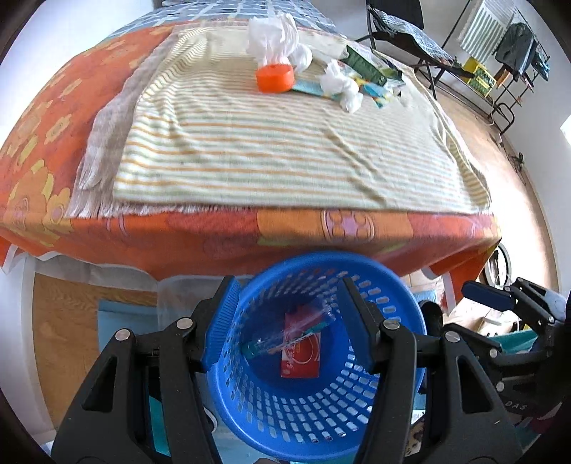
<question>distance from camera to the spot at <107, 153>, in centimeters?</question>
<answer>16.1 centimeters</answer>
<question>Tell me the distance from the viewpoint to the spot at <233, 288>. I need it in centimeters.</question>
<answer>10.6 centimeters</answer>
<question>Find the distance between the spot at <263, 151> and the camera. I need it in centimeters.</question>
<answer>19.5 centimeters</answer>
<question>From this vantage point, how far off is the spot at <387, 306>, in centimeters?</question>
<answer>25.3 centimeters</answer>
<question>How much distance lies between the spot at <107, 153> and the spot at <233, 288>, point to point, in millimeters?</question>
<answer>197 millimeters</answer>
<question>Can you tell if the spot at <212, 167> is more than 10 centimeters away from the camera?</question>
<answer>Yes</answer>
